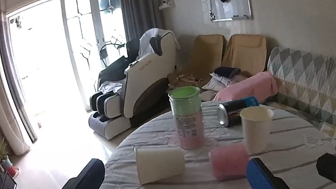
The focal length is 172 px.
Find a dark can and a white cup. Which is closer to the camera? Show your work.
Dark can: at (235, 111), depth ≈ 43.3 cm
White cup: at (160, 165), depth ≈ 29.6 cm
Comparison: 29.6 < 43.3
Closer to the camera: white cup
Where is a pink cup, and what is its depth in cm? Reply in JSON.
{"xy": [230, 162], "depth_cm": 27.6}
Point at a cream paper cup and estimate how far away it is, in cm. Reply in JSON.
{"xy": [256, 128], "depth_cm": 31.2}
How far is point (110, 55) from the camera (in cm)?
224.5
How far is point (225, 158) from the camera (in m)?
0.279
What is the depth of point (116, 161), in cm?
38.2
